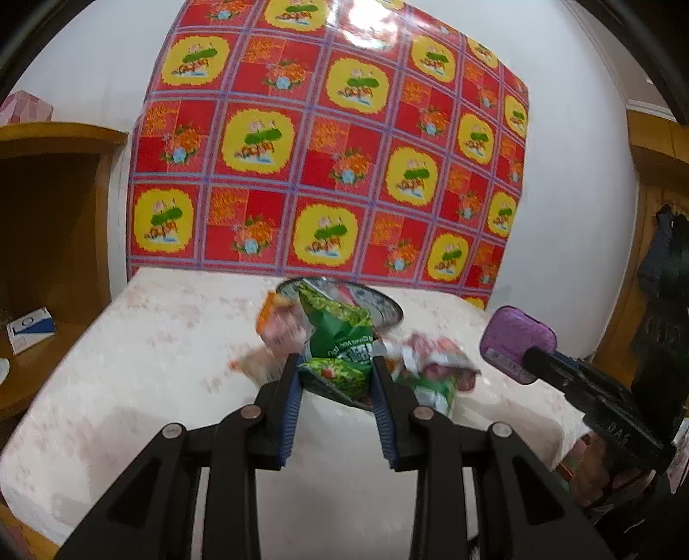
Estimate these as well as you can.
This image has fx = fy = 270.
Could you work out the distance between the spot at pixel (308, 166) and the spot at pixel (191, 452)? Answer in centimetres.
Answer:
43 cm
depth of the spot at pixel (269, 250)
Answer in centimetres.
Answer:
45 cm
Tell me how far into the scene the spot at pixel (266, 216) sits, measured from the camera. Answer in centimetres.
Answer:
42 cm
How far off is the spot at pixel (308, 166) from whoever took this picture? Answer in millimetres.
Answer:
405 mm
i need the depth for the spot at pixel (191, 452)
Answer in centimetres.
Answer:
6 cm
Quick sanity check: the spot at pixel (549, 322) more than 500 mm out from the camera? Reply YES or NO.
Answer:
YES
